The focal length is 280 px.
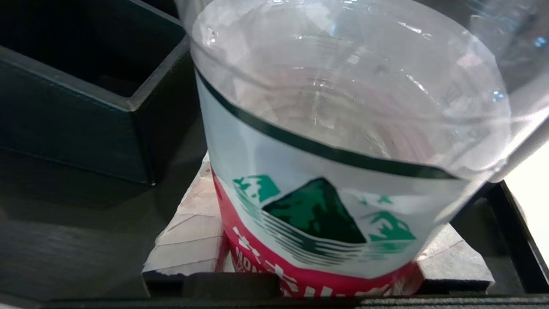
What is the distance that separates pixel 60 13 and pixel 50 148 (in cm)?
8.3

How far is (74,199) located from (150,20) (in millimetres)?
111

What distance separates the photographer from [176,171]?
0.16m

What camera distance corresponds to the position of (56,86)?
0.375ft

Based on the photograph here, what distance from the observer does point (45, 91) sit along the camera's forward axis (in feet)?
0.38

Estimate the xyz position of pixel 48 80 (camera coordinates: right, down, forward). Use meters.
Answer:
(-0.094, -0.031, 0.113)

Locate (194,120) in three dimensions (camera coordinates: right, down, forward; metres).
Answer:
(-0.057, -0.024, 0.192)

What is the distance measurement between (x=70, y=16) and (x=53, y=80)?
3.31 inches

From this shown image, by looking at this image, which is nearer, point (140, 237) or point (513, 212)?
point (140, 237)

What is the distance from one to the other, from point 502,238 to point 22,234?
0.27 meters

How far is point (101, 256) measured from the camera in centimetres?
12.2

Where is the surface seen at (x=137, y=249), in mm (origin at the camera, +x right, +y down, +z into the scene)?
(-64, 43, 126)

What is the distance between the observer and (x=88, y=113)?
123 mm

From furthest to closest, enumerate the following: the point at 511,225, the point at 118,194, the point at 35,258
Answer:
the point at 511,225, the point at 118,194, the point at 35,258

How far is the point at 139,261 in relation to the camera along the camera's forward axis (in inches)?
4.95

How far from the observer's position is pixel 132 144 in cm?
13.4

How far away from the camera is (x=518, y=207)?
0.18m

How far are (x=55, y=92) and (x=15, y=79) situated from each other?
1.6 centimetres

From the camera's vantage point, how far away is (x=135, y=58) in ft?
0.62

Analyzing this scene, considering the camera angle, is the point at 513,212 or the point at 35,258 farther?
the point at 513,212

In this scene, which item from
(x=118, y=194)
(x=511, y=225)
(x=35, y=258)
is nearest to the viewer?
(x=35, y=258)

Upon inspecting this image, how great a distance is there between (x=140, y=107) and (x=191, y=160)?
52 millimetres

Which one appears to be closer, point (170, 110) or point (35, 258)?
point (35, 258)
